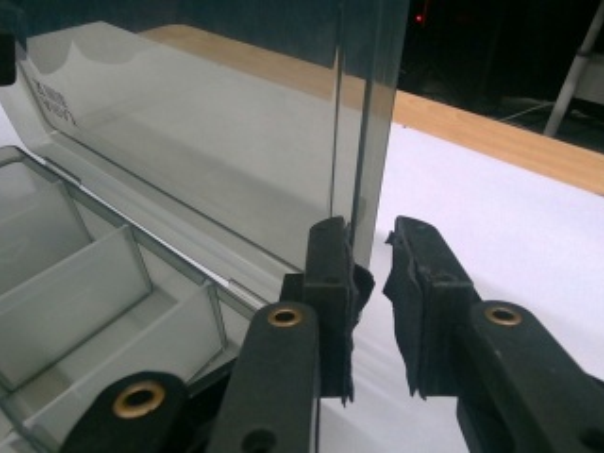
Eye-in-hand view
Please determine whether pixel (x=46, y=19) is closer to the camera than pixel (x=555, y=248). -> Yes
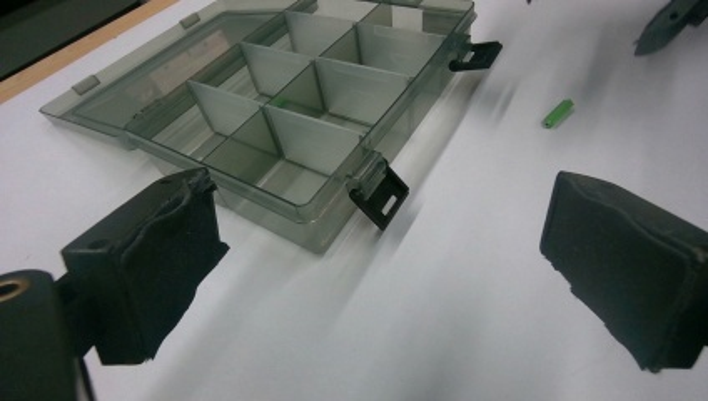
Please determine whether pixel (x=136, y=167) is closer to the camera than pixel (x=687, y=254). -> No
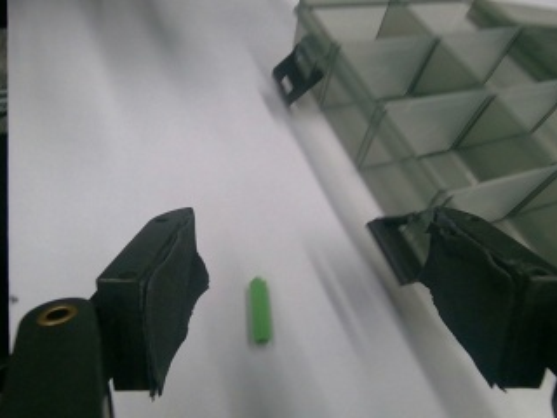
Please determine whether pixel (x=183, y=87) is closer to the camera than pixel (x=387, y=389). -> No
